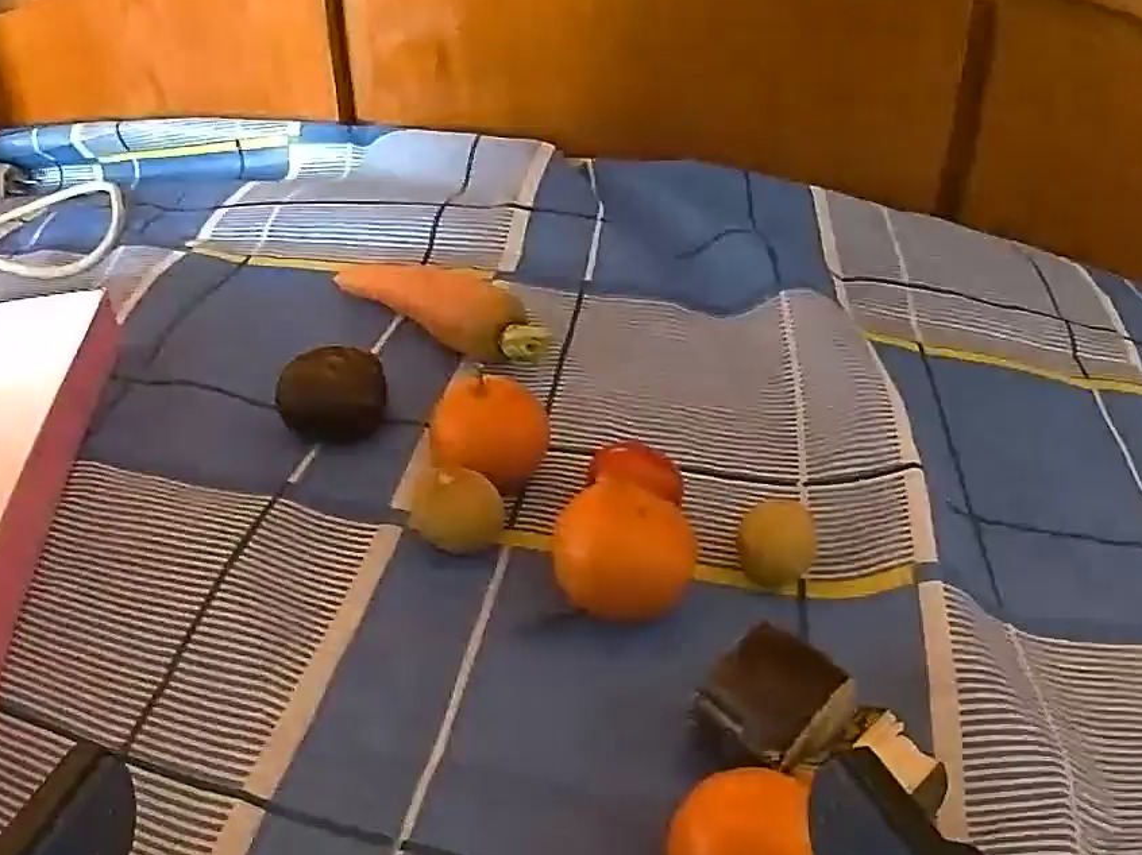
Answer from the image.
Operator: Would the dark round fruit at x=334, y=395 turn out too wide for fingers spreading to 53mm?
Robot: No.
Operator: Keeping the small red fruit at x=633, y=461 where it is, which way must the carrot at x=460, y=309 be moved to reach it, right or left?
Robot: Right.
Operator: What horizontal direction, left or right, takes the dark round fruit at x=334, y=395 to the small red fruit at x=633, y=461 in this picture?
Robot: Right.
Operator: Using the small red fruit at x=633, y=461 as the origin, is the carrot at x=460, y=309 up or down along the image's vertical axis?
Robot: Up.
